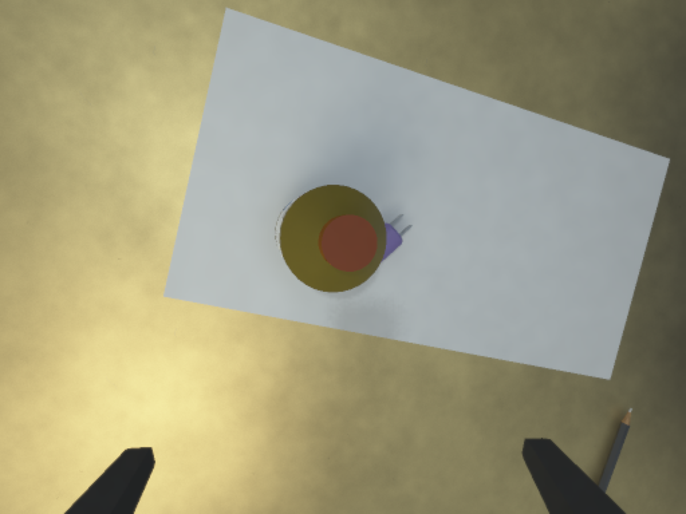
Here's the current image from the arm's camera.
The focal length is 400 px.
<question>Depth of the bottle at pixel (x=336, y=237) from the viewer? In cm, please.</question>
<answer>21.0 centimeters</answer>
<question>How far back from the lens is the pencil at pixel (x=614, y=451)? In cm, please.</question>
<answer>43.7 centimeters</answer>
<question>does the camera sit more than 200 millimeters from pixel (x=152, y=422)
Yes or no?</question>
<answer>yes</answer>
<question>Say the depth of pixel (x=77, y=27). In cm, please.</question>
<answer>30.8 centimeters</answer>
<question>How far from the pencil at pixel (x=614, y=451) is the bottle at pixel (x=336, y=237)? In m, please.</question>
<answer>0.434 meters</answer>
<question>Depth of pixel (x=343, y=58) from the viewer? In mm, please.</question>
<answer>347 millimeters</answer>
